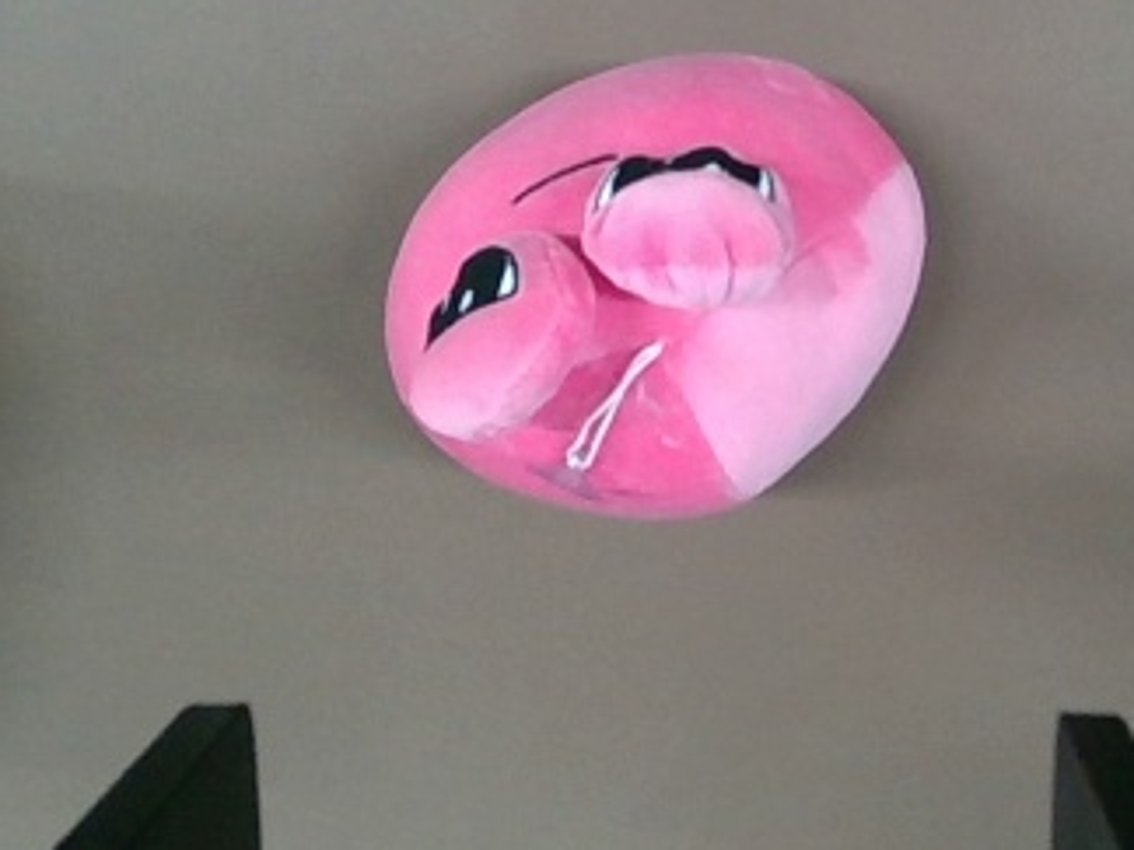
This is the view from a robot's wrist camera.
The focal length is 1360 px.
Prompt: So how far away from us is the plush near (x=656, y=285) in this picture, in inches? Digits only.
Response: 14.0

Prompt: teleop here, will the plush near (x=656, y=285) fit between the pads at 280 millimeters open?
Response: yes

